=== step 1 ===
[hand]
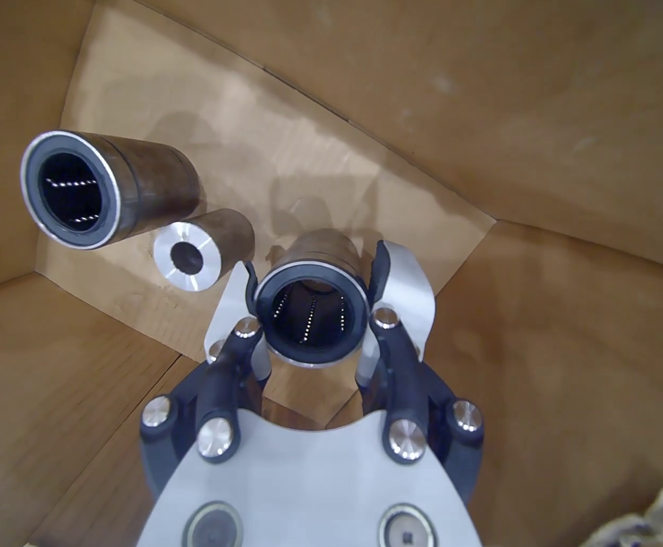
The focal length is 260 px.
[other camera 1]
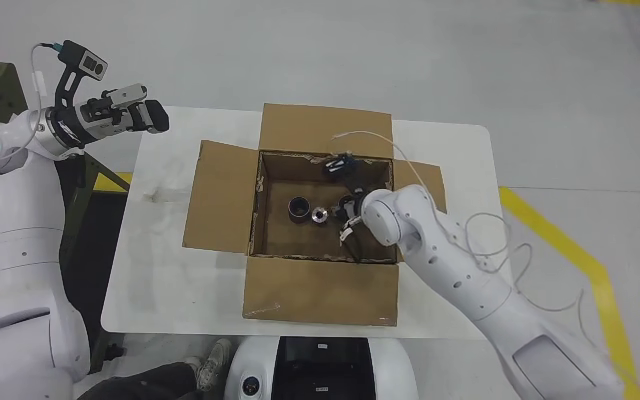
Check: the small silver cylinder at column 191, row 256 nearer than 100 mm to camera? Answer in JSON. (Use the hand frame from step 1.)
{"answer": false}
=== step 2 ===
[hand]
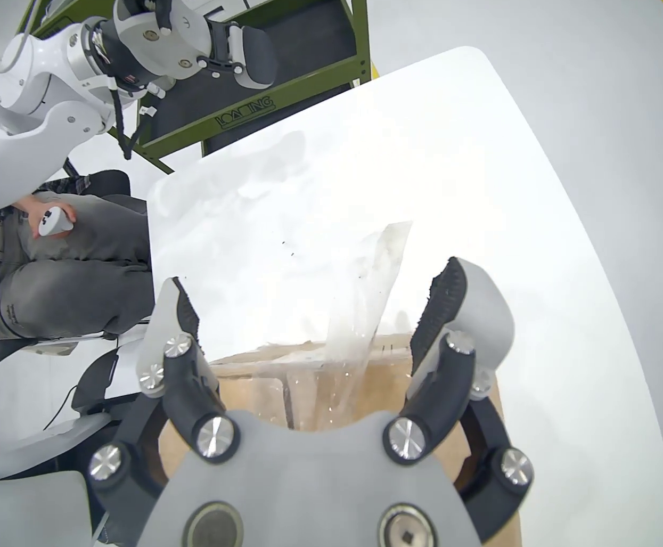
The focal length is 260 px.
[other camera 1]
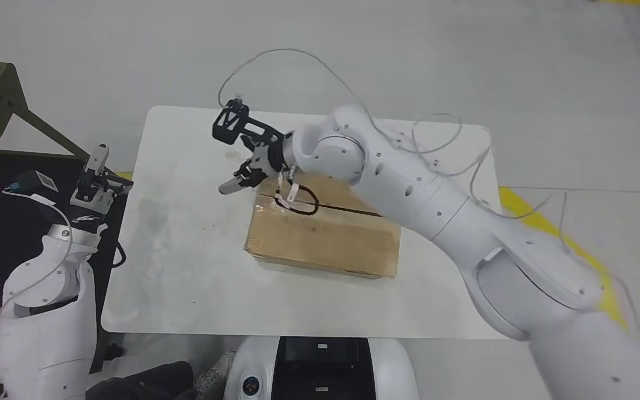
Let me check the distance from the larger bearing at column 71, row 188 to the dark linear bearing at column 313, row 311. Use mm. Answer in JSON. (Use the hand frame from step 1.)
{"answer_mm": 136}
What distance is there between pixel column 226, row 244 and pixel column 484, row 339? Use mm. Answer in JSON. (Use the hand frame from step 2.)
{"answer_mm": 377}
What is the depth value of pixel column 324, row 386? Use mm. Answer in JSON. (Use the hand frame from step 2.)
{"answer_mm": 162}
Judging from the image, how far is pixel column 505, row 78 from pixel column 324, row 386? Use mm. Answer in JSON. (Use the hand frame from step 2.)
{"answer_mm": 1293}
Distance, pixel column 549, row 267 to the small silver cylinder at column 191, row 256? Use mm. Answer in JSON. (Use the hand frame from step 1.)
{"answer_mm": 175}
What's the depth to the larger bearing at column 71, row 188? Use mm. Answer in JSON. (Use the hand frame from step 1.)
{"answer_mm": 113}
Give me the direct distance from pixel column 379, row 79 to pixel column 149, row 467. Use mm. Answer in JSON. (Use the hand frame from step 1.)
{"answer_mm": 127}
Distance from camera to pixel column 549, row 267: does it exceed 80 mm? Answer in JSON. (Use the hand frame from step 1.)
{"answer": true}
